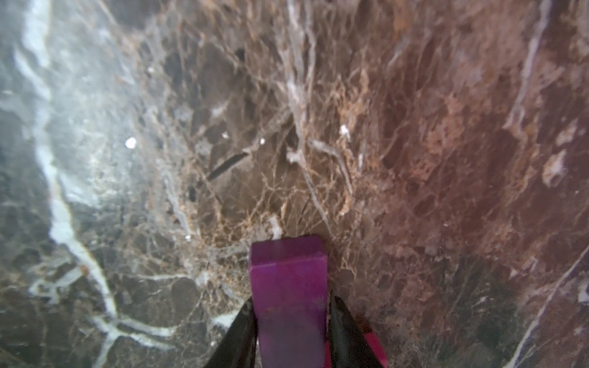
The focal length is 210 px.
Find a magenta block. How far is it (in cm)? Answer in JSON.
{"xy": [287, 262], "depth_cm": 7.4}
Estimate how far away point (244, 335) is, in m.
0.071
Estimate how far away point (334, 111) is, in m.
0.073
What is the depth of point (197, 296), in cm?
9.0
